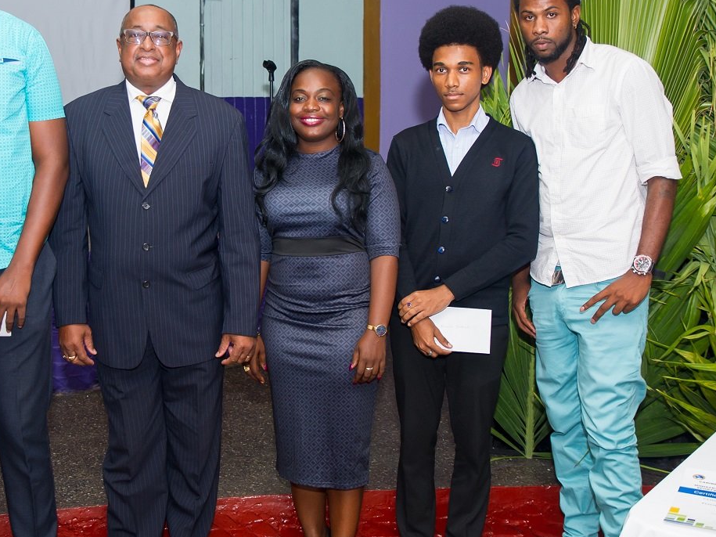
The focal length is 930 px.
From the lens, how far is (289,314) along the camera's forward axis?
2330 mm

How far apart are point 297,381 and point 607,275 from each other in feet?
2.66

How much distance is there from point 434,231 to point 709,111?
1252 mm

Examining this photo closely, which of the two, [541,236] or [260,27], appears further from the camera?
[260,27]

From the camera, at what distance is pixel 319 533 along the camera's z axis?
98.3 inches

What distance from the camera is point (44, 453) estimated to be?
224cm

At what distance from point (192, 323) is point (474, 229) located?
0.73m

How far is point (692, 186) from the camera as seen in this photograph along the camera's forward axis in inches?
110

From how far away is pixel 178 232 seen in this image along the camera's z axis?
7.11ft

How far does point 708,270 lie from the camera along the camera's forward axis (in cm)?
285

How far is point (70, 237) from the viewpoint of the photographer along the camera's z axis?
2195 mm

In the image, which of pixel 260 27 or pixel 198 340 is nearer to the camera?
pixel 198 340

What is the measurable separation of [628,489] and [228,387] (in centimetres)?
203

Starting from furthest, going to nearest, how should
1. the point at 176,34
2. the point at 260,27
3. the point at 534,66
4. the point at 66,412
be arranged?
the point at 260,27
the point at 66,412
the point at 534,66
the point at 176,34

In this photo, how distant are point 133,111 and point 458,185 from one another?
2.69ft

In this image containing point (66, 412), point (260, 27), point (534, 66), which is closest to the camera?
point (534, 66)

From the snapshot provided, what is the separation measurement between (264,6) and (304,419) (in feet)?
20.7

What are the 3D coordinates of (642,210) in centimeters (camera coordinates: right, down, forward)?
(71, -15, 241)

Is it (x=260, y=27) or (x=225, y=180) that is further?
(x=260, y=27)

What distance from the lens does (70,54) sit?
291 inches

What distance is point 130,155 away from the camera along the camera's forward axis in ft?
7.05

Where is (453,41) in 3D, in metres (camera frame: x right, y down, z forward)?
(0.24, -0.57, 2.35)

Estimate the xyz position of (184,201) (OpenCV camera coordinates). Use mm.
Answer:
(-409, -157, 2163)
